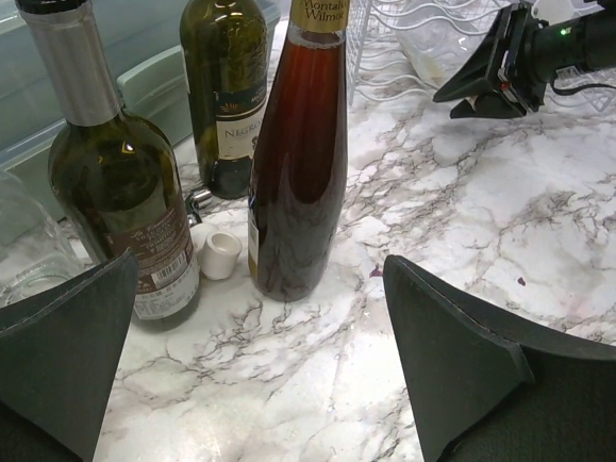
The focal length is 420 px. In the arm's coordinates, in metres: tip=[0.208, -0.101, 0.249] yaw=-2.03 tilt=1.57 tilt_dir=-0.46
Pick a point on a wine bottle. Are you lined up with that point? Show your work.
Wine bottle: pixel (113, 174)
Going straight down, the gripper lands at: (258, 425)
Offset right in the image ≈ -0.084 m
Offset up in the image ≈ 0.082 m
Image right, in the arm's axes = (cos(yaw), sin(yaw)) = (cos(-2.03), sin(-2.03)) = (-0.443, -0.896)
Image up, in the arm's axes = (-sin(yaw), cos(yaw)) = (0.896, -0.443)
Move = offset right × image right + offset up × image up = -0.084 × (-0.443, -0.896) + 0.082 × (0.896, -0.443) = (0.111, 0.039) m
Target = tip + move = (0.208, -0.101) + (0.111, 0.039) = (0.319, -0.062) m
Distance to move = √(0.111² + 0.039²) = 0.118 m
Lined up (within 0.02 m)? 0.118 ≥ 0.02, so no
